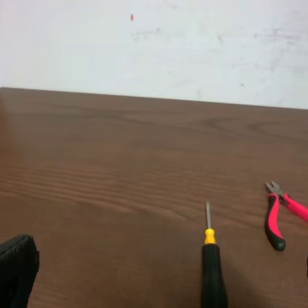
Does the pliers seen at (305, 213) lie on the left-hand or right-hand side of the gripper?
Right.
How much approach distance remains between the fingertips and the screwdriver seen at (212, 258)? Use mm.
128 millimeters.
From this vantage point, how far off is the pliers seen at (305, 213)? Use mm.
326 millimeters.
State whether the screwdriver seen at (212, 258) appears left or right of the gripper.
Right.
